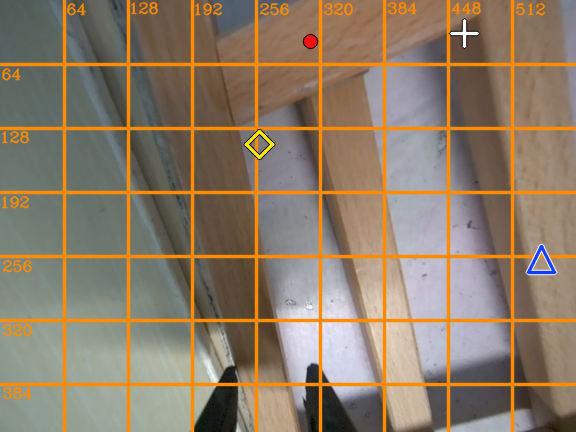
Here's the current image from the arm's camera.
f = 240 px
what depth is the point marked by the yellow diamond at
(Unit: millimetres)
93
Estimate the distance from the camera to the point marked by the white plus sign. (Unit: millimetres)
78
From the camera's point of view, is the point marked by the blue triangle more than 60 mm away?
Yes
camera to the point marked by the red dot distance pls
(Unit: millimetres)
69
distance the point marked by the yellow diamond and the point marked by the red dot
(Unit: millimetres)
35
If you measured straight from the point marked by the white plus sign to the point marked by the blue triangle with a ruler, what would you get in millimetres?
74
